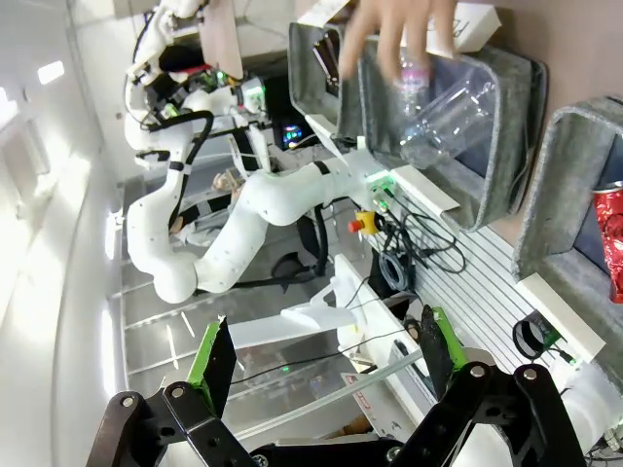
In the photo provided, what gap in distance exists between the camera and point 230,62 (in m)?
1.787

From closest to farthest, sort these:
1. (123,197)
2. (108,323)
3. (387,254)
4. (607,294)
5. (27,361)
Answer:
1. (607,294)
2. (387,254)
3. (27,361)
4. (108,323)
5. (123,197)

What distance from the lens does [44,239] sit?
2.241 metres

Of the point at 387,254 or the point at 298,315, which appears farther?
the point at 298,315

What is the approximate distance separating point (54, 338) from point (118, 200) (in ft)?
11.567

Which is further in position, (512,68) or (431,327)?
(512,68)

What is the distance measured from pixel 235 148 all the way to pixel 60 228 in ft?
5.969

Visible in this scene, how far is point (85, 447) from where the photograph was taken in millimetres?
1729

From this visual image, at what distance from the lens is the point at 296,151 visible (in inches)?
111.11

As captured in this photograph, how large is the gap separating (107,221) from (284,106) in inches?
130.05

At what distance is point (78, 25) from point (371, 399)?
19.450 ft

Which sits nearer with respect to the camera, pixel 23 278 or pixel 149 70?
pixel 149 70

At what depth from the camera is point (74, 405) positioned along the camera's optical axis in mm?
1854

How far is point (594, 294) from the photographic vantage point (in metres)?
0.322

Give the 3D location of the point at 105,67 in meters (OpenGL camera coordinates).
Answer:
(-3.177, 2.665, -4.347)

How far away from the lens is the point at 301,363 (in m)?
3.280

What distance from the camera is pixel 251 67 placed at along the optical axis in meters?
1.757

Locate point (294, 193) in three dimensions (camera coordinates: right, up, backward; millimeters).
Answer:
(-42, 115, -852)

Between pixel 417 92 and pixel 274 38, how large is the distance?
145.2cm

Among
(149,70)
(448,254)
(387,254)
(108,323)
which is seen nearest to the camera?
(149,70)

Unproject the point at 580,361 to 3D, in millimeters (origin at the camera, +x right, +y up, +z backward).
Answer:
(444, -200, -439)

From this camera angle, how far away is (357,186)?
3.088 ft

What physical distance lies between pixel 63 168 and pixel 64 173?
0.054 meters
